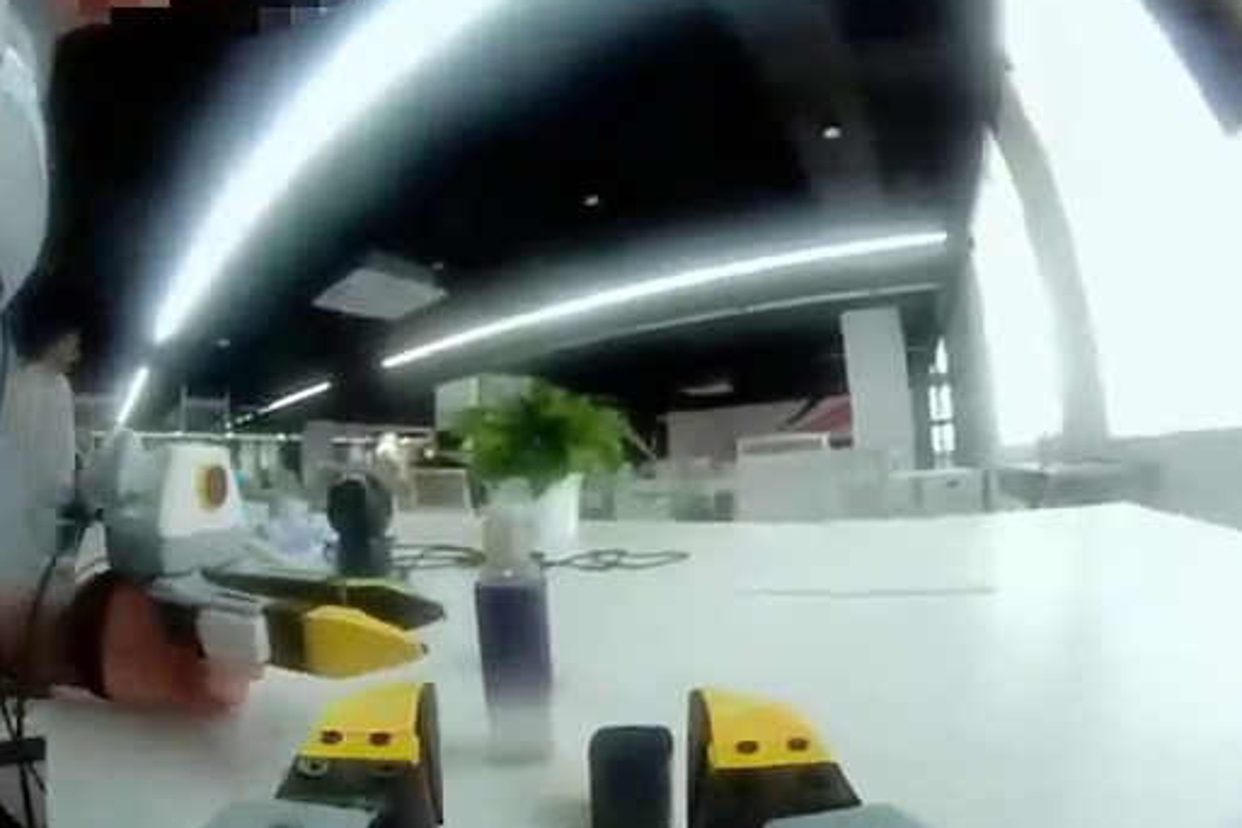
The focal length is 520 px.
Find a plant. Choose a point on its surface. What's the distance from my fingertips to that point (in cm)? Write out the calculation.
Where the fingertips would meet: at (626, 657), depth ≈ 12.8 cm
Plant: at (541, 437), depth ≈ 95.2 cm
Ahead = object depth - fingertip depth = 95.2 - 12.8 = 82.4 cm
Right of the fingertips ≈ -9.0 cm
Down from the fingertips ≈ -7.6 cm
Straight-line distance = √(ahead² + right² + down²) = √(82.4² + (-9.0)² + (-7.6)²) = 83.2 cm
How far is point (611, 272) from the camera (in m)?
4.089
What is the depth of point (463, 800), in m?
0.168
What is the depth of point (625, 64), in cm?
192.9
